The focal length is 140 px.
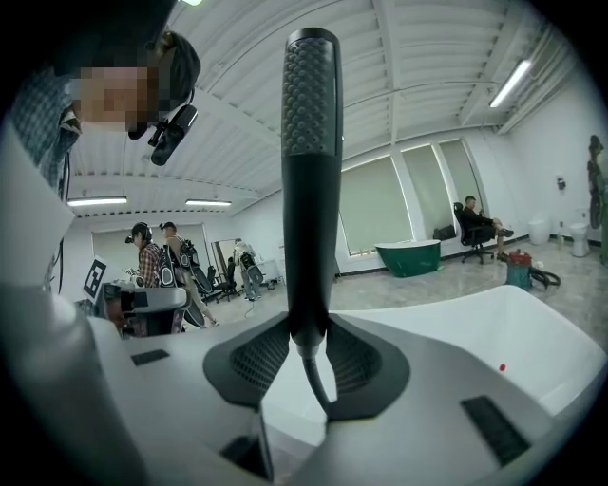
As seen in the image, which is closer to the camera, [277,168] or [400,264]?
[400,264]

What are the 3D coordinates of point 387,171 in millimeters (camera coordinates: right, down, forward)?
(1876, -1641, 2880)

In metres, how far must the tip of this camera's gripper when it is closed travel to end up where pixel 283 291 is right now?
3.606

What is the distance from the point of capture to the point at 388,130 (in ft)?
7.611

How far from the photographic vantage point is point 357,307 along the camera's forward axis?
1.900m

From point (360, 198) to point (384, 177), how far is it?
0.750 meters

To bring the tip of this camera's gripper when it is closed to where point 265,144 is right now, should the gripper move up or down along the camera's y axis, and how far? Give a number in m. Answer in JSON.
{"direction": "up", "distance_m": 1.794}

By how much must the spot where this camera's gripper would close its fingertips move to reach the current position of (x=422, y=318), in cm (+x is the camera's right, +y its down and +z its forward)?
(68.6, 39.7, 53.8)

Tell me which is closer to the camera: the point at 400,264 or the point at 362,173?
the point at 400,264

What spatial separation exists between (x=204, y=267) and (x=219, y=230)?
54.73 inches

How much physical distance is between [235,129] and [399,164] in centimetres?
330.5

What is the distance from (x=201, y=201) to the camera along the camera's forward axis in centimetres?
284.7

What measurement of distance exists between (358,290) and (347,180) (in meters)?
2.588

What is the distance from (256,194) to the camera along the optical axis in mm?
4050

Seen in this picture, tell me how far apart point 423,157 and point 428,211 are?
1.230 m

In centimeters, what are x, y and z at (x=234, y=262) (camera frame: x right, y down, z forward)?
(-192.0, 55.1, 356.8)

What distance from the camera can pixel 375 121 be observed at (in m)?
2.065

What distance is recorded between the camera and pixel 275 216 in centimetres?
423.8

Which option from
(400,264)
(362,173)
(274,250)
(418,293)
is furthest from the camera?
(274,250)

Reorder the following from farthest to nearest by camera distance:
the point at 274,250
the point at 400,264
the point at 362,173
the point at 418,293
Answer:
1. the point at 274,250
2. the point at 362,173
3. the point at 400,264
4. the point at 418,293

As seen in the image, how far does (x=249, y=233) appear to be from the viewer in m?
4.825

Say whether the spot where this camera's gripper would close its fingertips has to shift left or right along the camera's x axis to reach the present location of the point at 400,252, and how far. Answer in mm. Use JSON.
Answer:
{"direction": "right", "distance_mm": 1691}

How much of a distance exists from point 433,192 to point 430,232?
0.878 metres

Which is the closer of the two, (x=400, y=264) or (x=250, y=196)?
(x=400, y=264)

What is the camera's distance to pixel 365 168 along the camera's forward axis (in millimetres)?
3104

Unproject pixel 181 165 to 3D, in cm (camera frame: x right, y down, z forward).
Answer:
(-225.7, -138.7, 193.4)

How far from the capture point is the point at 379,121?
204.4cm
